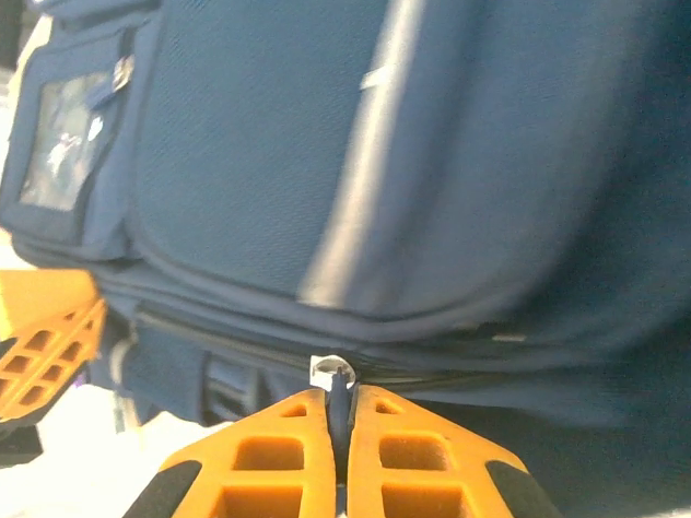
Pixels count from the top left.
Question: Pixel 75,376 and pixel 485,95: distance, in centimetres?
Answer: 21.1 cm

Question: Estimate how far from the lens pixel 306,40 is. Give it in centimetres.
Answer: 11.4 cm

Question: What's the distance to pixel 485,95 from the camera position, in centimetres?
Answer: 9.0 cm

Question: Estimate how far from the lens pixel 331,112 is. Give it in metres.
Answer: 0.109 m

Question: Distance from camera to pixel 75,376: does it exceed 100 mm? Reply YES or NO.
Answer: YES

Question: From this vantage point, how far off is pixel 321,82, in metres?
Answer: 0.111 m

